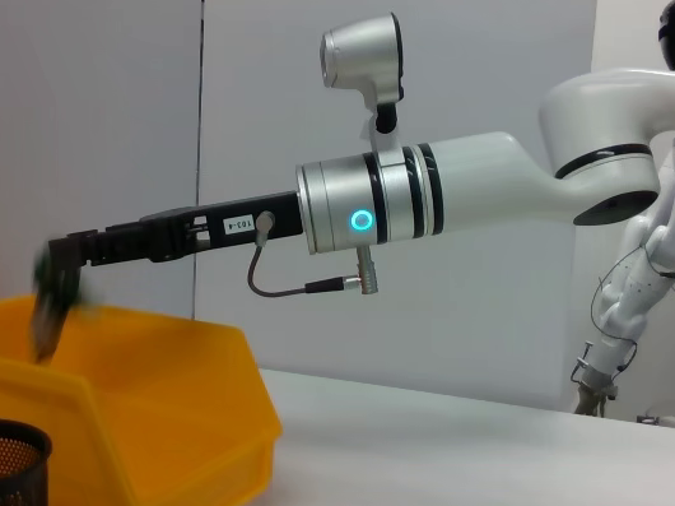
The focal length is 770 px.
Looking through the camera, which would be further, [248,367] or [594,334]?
[594,334]

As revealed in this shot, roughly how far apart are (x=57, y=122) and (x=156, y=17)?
0.595 ft

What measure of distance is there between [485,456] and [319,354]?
0.836ft

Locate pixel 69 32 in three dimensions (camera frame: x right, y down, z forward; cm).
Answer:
(-21.5, -17.7, 62.3)

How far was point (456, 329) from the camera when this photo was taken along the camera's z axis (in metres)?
0.806

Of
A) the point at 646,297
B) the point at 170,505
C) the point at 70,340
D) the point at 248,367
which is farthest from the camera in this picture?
the point at 646,297

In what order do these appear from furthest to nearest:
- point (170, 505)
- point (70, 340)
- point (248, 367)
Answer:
point (70, 340) > point (248, 367) > point (170, 505)

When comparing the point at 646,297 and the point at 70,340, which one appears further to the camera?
the point at 646,297

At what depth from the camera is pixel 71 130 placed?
0.637 metres

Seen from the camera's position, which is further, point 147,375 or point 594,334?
point 594,334

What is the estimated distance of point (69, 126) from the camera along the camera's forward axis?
633 millimetres

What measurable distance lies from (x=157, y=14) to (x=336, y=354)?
393 mm

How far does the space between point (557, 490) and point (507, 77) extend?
0.392m

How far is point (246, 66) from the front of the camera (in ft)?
2.707

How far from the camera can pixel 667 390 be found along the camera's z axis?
238.9 centimetres

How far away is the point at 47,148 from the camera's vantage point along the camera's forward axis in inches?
24.04

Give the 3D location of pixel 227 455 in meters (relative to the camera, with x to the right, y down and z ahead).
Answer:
(-0.063, 0.117, 0.446)

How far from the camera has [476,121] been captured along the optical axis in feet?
2.547

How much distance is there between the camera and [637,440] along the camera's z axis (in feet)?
2.289

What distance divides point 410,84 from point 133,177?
11.43 inches

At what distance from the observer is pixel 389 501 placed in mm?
547

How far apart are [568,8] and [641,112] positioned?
22.7 cm

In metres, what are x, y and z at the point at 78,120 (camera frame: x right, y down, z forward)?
(-0.216, -0.110, 0.643)
